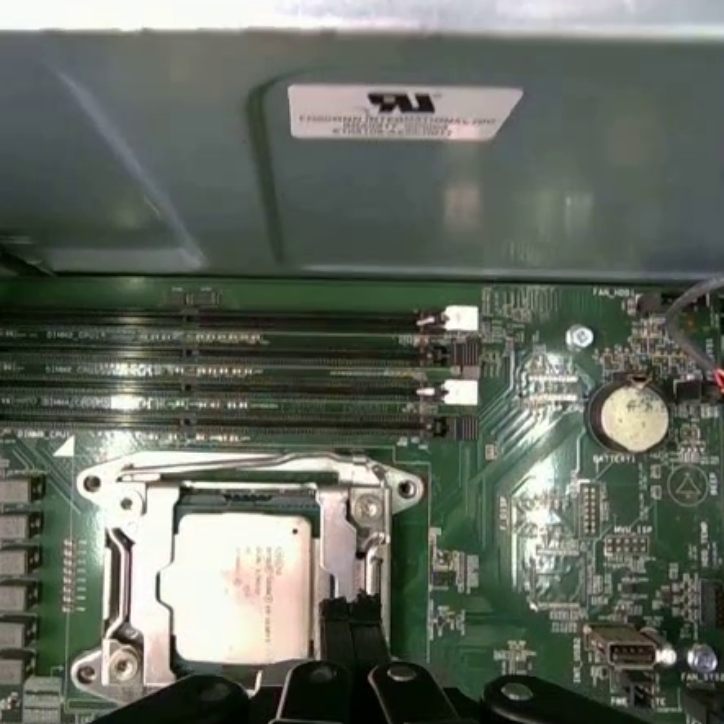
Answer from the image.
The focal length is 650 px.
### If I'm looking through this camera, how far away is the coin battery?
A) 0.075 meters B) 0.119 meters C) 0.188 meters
C) 0.188 meters

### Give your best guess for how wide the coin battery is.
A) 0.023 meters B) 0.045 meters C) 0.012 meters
A) 0.023 meters

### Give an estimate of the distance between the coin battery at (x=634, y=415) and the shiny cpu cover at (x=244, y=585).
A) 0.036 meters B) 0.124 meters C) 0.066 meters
B) 0.124 meters

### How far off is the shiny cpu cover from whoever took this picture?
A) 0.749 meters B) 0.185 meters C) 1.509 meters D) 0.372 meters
B) 0.185 meters

